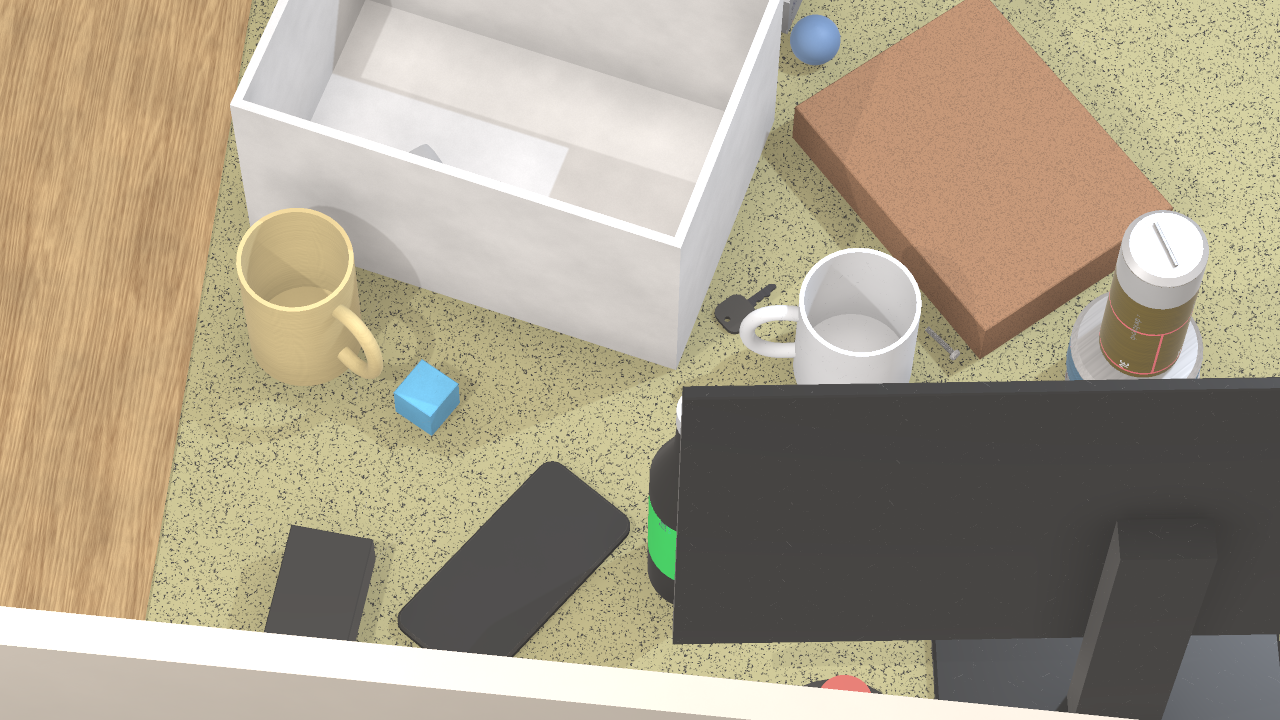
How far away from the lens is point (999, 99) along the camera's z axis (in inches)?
103.73

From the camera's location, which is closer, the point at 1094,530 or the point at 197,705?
the point at 197,705

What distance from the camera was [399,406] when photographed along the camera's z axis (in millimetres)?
2563

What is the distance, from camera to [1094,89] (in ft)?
8.819

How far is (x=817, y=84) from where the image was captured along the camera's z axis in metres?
2.688

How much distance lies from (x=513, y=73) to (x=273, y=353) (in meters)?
0.278

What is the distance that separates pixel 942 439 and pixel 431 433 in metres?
0.518

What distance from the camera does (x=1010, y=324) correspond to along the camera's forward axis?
2579mm

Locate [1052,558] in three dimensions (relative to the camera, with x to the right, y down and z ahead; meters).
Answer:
(0.239, 0.115, 2.291)

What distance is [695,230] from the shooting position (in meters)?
2.476

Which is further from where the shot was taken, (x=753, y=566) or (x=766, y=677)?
(x=766, y=677)

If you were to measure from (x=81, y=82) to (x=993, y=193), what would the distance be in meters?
1.170

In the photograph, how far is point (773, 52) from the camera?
2.567 metres

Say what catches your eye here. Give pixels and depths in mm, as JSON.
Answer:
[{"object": "key", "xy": [739, 308], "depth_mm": 2608}, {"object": "can", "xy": [1153, 294], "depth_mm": 2407}]

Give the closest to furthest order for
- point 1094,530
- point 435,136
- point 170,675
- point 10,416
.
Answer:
point 170,675, point 1094,530, point 435,136, point 10,416

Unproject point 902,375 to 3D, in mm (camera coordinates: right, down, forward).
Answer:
(169, 10, 2550)

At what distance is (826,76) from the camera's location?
269.1 cm

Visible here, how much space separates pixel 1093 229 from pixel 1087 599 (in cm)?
33.6
